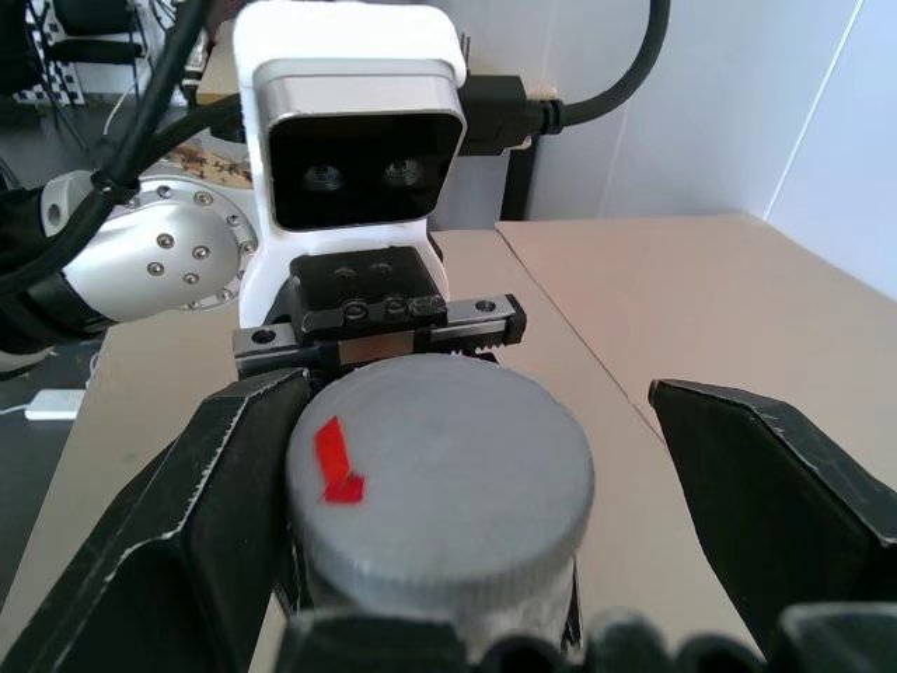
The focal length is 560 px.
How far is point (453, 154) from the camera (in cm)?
12.8
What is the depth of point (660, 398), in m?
0.098
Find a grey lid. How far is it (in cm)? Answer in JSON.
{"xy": [471, 461], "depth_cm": 7.9}
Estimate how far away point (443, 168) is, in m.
0.132
